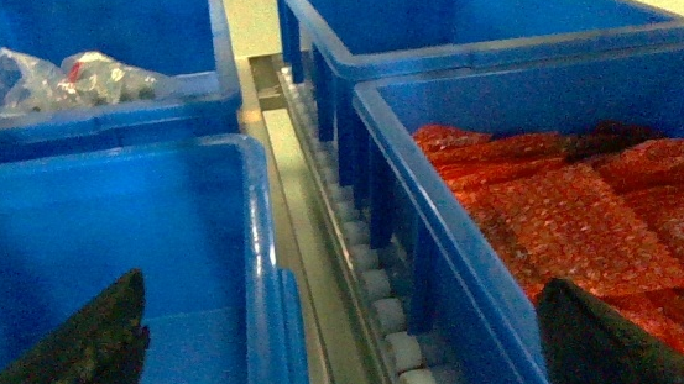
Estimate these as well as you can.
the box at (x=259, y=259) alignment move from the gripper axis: 0.029 m to the left; 0.088 m down.
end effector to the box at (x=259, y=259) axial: 0.111 m.
